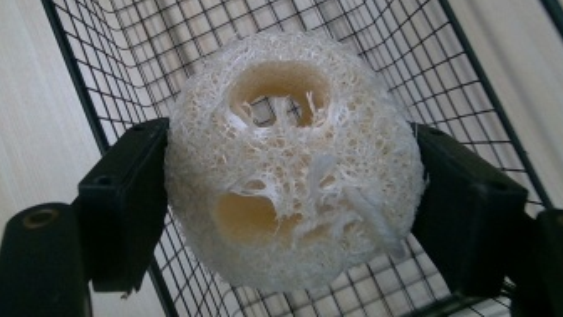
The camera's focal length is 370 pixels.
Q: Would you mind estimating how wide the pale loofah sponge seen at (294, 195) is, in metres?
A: 0.051 m
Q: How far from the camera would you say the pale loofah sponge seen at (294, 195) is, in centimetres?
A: 6.9 cm
